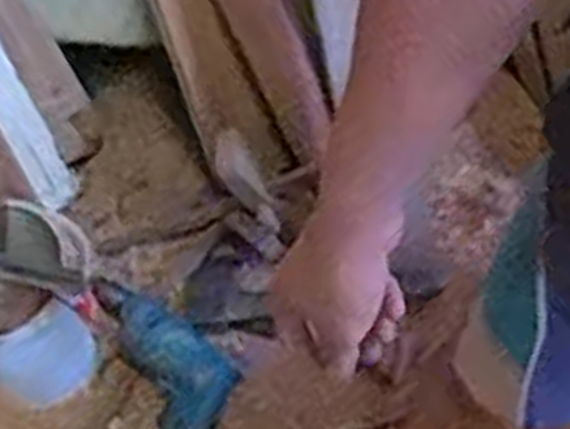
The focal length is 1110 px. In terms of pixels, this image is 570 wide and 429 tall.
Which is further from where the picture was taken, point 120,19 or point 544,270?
point 120,19

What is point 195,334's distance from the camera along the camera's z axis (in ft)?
4.41

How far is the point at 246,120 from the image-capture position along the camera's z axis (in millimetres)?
1310

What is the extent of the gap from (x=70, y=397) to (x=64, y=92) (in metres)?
0.38

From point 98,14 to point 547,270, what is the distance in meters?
0.86

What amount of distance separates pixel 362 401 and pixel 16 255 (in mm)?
430

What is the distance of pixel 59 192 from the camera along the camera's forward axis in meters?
1.40

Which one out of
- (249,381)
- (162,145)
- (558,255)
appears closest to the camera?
(558,255)

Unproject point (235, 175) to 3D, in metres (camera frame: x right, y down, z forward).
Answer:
(-0.060, -0.048, 1.356)

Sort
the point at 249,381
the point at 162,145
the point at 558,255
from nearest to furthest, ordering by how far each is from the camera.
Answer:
the point at 558,255 < the point at 249,381 < the point at 162,145

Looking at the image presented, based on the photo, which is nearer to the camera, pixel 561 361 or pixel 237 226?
pixel 561 361

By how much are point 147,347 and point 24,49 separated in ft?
1.32

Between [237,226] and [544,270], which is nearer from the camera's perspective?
[544,270]

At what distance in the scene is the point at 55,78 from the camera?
1407 mm

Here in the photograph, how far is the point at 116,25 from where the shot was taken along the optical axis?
4.689 ft

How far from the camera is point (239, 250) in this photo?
4.556 ft

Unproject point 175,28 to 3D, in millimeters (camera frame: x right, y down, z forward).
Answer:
(-126, -212, 1262)

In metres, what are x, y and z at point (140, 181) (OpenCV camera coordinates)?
(-0.194, -0.044, 1.492)

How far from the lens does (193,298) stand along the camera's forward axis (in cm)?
136.5

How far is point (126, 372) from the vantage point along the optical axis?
135.1 cm

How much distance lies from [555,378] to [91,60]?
0.85 metres

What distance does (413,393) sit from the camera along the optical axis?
1284 millimetres

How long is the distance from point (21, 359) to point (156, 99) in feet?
1.29
